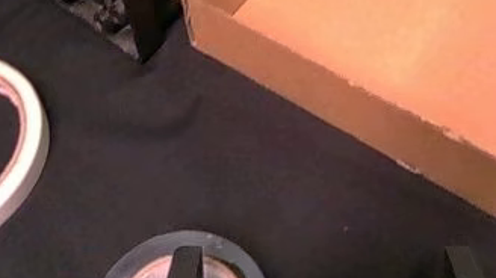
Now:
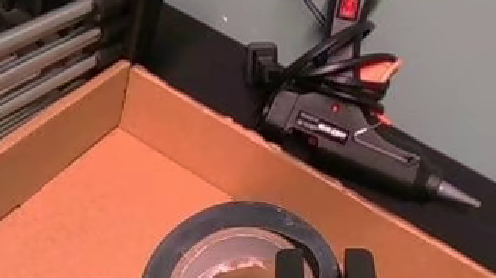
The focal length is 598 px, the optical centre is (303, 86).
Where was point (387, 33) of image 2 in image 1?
out of view
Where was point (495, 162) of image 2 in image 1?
out of view
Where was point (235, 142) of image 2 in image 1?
out of view
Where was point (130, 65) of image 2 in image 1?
out of view
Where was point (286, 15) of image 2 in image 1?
out of view
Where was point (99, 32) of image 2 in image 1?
out of view
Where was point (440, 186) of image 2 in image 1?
out of view
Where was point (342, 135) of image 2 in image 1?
out of view
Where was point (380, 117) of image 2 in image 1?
out of view
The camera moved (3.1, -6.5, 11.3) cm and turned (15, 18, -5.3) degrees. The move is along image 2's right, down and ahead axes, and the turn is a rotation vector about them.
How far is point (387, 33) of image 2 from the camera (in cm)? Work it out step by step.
In image 1: out of view, so can't triangulate
Estimated depth ≈ 34.0 cm
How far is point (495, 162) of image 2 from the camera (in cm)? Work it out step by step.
In image 1: out of view, so can't triangulate
Estimated depth ≈ 34.8 cm
